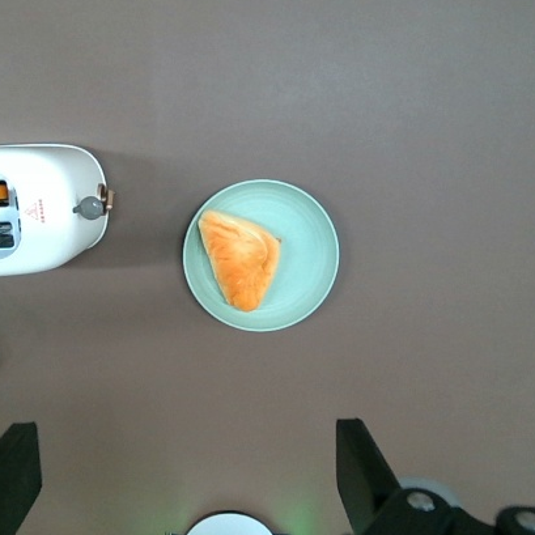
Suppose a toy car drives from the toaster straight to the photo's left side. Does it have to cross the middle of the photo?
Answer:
no
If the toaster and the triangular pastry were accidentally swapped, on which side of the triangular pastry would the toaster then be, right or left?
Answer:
right
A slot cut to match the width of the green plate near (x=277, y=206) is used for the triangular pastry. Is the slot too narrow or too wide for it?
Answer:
too wide
